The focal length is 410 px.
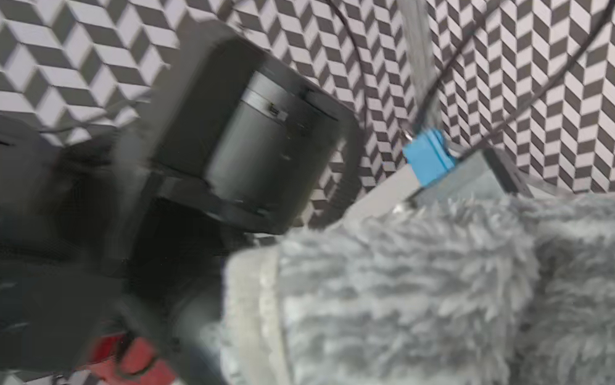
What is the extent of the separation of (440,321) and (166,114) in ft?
0.341

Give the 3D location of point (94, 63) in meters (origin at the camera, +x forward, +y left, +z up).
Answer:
(0.482, 0.219, 0.128)

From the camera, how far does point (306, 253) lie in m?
0.069

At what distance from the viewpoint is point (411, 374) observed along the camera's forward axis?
61 millimetres

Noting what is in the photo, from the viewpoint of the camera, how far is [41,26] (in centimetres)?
45.0

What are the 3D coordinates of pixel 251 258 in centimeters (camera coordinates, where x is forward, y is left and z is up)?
(7.2, 0.8, -1.0)

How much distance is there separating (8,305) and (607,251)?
0.478ft

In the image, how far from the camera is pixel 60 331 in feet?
0.458

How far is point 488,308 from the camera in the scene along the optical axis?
0.063 meters

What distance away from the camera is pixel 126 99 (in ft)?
1.675

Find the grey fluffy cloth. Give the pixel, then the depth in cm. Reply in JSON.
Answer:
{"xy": [439, 366], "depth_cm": 6.1}

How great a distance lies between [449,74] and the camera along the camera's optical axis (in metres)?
0.599

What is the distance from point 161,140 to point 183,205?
0.077 ft

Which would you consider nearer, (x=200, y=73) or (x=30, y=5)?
(x=200, y=73)

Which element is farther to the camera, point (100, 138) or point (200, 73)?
point (100, 138)

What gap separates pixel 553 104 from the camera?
18.76 inches

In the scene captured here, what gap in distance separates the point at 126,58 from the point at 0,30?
102 millimetres

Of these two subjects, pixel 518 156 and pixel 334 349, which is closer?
pixel 334 349
